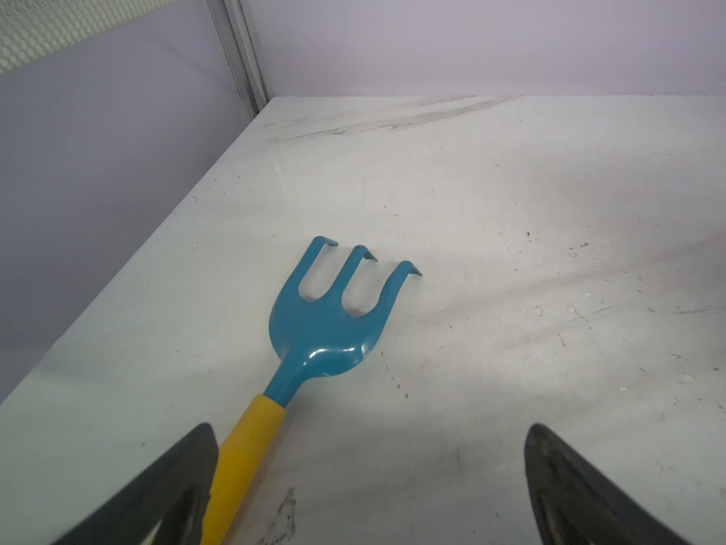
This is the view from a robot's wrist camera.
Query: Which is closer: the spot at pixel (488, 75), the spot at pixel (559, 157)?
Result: the spot at pixel (559, 157)
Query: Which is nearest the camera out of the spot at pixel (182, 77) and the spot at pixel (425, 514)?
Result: the spot at pixel (425, 514)
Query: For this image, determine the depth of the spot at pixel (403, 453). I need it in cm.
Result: 14.1 cm
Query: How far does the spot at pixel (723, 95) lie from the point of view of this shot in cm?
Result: 29.6 cm
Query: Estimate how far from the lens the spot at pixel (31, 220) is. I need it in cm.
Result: 22.8 cm
